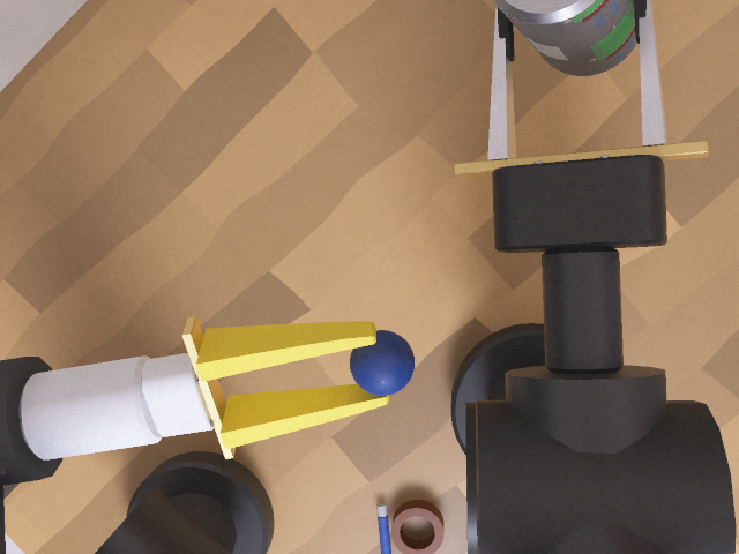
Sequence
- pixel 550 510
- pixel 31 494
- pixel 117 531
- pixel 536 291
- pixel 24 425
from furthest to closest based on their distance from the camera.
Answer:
pixel 31 494 > pixel 536 291 > pixel 117 531 > pixel 24 425 > pixel 550 510

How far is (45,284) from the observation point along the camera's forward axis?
0.798m

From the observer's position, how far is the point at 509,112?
474mm

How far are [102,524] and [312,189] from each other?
0.385 m

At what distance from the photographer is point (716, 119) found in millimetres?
714

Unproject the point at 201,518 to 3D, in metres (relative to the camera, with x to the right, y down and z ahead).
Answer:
(-0.144, 0.207, 0.733)

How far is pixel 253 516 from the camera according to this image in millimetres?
772

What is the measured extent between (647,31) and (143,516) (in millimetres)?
497

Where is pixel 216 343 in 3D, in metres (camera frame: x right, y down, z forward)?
(-0.092, 0.040, 0.515)

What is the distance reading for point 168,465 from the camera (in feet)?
2.551

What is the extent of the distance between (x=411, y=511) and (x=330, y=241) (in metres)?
0.254

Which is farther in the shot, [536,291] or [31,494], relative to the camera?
[31,494]

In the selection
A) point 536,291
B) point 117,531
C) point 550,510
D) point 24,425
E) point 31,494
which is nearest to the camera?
point 550,510

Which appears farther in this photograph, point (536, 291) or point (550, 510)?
point (536, 291)

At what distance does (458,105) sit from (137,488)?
45.0 cm

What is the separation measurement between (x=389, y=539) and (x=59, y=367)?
0.349 metres

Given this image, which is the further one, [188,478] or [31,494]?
[31,494]

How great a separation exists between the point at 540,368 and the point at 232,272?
1.226 ft

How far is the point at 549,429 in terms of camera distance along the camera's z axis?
1.398 feet

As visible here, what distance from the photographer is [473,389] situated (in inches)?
28.88

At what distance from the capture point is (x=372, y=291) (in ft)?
2.514

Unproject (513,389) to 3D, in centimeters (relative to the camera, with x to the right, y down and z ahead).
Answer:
(7.5, 5.9, 44.7)

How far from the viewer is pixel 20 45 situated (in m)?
1.386
